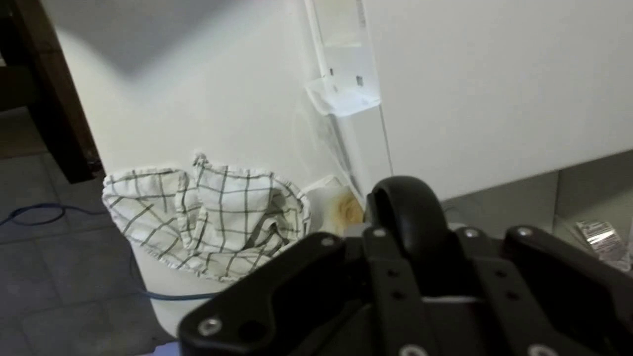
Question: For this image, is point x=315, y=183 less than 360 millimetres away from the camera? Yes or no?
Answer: No

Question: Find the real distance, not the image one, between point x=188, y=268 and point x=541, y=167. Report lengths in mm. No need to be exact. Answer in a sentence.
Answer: That's roughly 557 millimetres.

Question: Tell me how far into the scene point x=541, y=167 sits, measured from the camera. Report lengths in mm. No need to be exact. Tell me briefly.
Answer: Roughly 326 millimetres from the viewpoint.

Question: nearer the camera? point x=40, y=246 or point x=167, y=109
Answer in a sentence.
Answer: Point x=167, y=109 is closest.

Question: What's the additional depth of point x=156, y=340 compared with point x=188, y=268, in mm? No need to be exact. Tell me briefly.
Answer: Something like 960 millimetres.

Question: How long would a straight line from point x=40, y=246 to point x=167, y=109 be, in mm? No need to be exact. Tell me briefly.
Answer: Straight line: 1199 millimetres.

